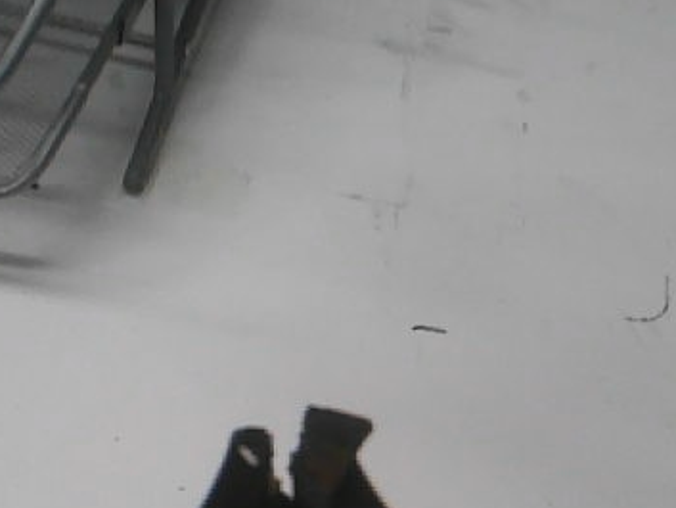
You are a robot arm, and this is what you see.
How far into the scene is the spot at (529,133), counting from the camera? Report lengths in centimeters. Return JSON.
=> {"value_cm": 50.8}
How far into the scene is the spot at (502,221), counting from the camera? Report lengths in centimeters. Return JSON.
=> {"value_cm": 46.7}
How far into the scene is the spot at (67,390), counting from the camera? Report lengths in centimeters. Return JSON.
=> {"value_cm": 37.9}
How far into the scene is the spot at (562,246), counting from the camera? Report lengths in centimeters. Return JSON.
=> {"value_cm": 46.1}
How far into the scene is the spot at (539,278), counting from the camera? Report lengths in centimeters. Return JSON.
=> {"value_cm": 44.7}
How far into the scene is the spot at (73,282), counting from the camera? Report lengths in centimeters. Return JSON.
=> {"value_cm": 41.3}
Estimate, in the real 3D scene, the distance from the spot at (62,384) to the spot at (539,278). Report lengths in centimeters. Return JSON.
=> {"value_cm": 22.0}
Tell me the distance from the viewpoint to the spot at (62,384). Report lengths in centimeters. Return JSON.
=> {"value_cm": 38.1}
